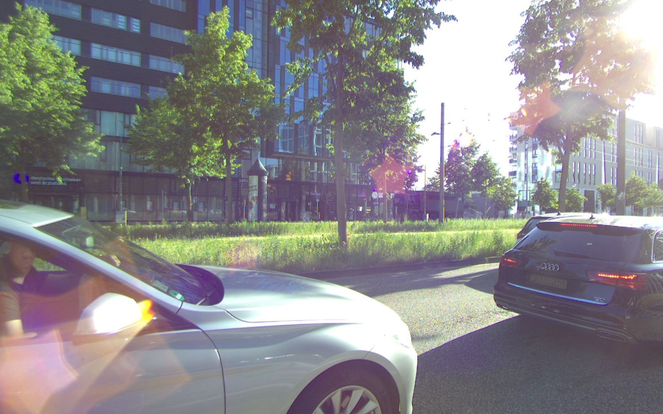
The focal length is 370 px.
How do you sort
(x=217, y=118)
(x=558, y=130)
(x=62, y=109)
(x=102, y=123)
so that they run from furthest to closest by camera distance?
(x=102, y=123)
(x=62, y=109)
(x=217, y=118)
(x=558, y=130)

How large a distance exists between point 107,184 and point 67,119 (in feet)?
46.9

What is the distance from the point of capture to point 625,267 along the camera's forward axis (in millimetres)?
3736

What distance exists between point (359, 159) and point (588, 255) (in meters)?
18.2

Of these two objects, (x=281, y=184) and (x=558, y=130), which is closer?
(x=558, y=130)

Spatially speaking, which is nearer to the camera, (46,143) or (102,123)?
(46,143)

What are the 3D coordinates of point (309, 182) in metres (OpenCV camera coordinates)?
(-2.89, -3.15, 49.03)

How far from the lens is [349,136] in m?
21.9

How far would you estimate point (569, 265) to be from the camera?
403 centimetres

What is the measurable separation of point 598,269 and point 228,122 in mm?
16754

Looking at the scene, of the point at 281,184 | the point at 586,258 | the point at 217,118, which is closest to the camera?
the point at 586,258

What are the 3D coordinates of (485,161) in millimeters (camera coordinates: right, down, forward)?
(11791, -3356, 28336)

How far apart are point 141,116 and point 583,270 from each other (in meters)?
28.2

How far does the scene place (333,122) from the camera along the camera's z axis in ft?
29.9

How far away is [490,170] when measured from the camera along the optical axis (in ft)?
93.0

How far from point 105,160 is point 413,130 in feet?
104

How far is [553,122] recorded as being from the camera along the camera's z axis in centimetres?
1282

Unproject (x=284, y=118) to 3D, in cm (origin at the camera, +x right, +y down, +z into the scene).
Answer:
(-113, -206, 901)

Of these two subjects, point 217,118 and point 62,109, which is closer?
point 217,118

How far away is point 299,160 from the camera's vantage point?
160ft

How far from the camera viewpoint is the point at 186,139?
57.9 ft

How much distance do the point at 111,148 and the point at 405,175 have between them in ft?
98.3

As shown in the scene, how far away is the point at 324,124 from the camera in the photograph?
8.82m
